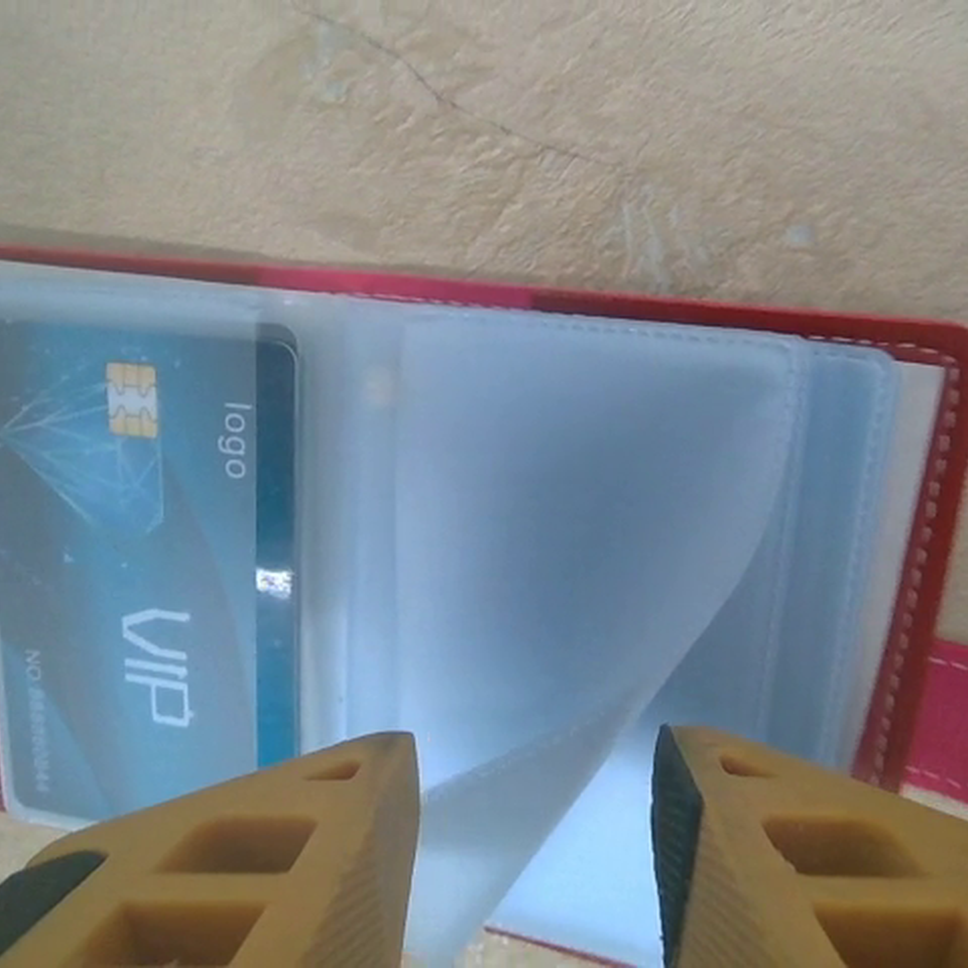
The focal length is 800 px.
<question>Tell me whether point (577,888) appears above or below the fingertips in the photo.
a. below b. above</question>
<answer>a</answer>
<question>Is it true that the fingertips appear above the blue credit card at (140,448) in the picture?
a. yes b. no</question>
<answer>b</answer>
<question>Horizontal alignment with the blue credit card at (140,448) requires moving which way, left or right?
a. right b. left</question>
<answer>b</answer>
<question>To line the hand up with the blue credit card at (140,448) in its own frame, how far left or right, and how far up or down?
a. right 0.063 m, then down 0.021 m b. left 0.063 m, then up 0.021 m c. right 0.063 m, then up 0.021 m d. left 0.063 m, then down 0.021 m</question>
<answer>b</answer>
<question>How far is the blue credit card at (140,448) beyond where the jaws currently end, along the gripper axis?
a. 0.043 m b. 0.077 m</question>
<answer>a</answer>
